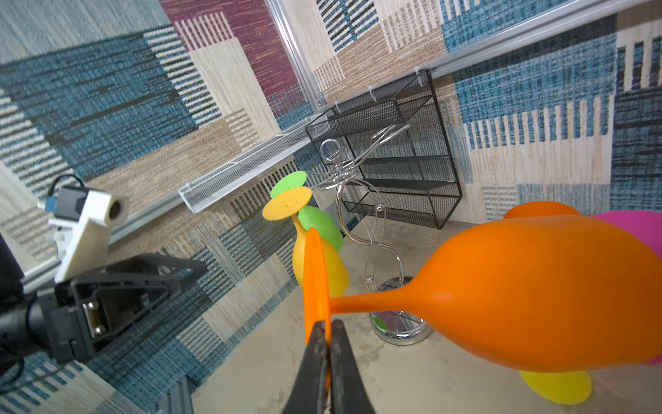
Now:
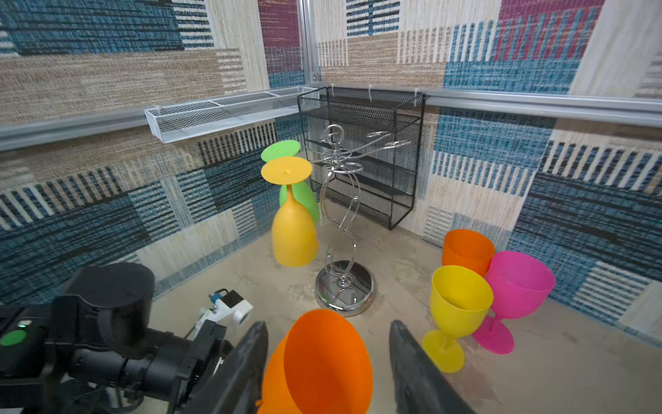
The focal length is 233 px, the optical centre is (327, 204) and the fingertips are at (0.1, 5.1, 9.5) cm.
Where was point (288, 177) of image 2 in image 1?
[289, 209]
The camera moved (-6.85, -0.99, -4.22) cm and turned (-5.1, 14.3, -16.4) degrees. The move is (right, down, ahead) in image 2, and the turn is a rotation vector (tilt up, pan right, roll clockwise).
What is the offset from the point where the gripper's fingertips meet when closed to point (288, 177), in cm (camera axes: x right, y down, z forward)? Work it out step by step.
In image 1: (289, 209)
Lens distortion: small
Without the rotation = (289, 209) rotated by (5.1, -14.3, 16.4) degrees = (229, 167)
Disparity in x = 229 - 288 = -59 px
Pixels from centre = 229 - 327 = -98 px
Depth = (focal length * move right - pixels from centre * move ahead) / disparity = (233 * (-6.85) - (-98) * (-4.22)) / (-59) = (-1596.05 - 413.56) / (-59) = -2009.61 / (-59) = 34.1 cm
Right of the camera ~ -5.7 cm
Down from the camera ~ -3.7 cm
From the fingertips = (right, down, depth) - fingertips = (-5.7, -3.7, 34.1) - (0.1, 5.1, 9.5) = (-5.8, -8.8, 24.6) cm
Would the fingertips close on that exact spot? no
